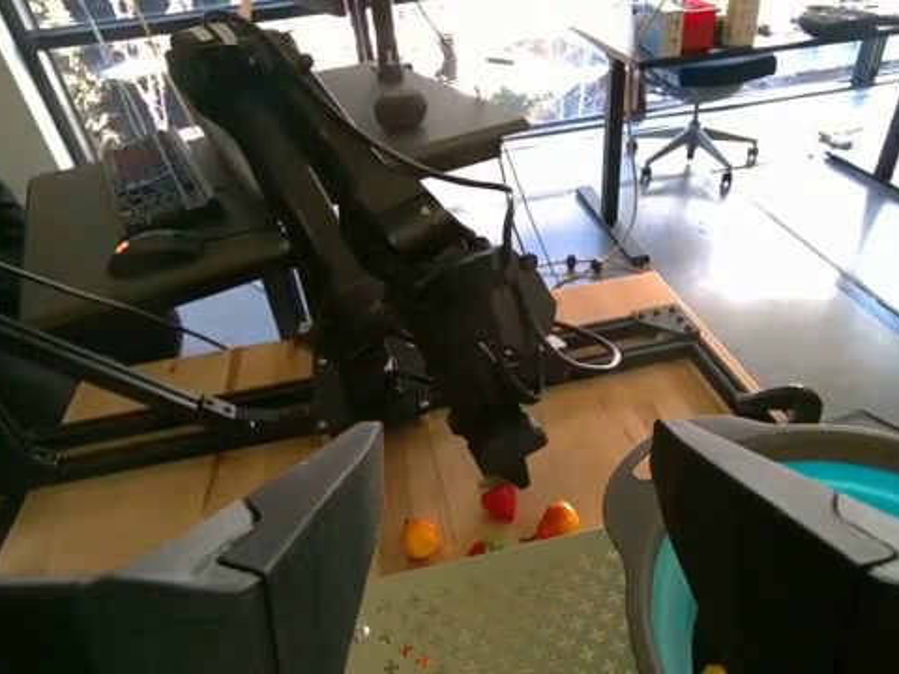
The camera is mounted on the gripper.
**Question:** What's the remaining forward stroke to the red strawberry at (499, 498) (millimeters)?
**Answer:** 355 millimeters

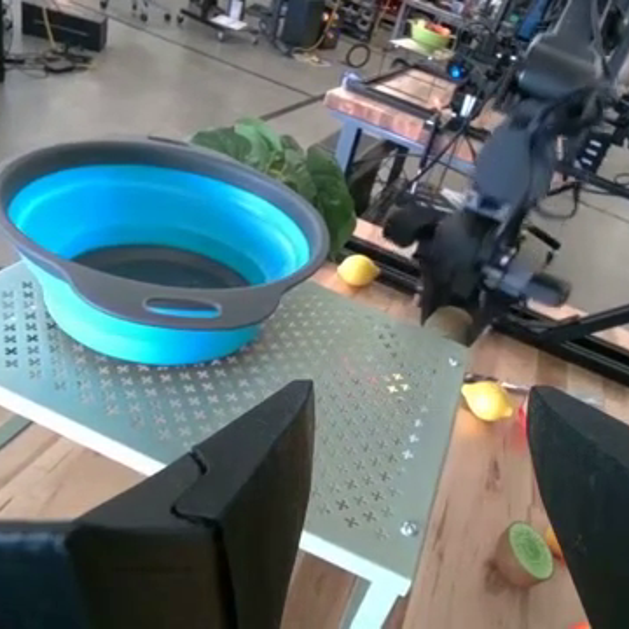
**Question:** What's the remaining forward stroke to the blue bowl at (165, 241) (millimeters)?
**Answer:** 327 millimeters

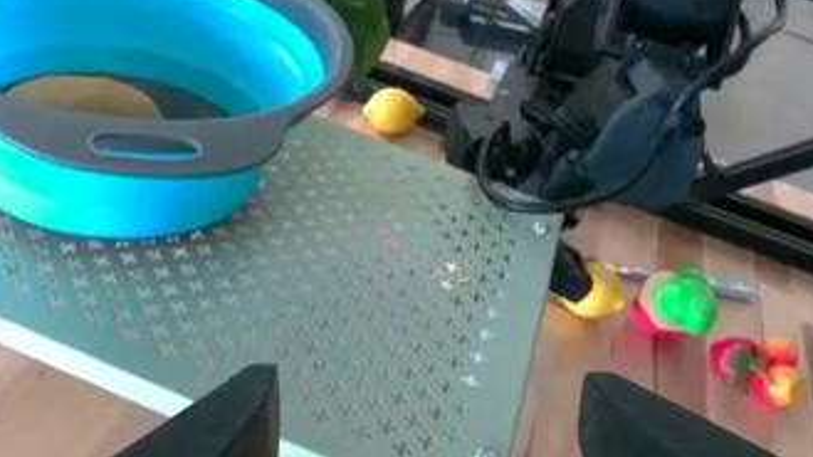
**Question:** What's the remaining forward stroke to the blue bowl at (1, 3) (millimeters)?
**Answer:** 307 millimeters

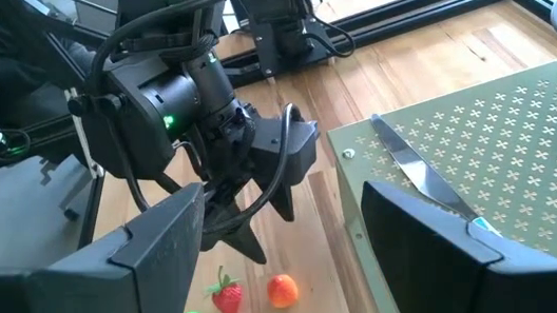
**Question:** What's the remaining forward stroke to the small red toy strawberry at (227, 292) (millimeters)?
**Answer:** 177 millimeters

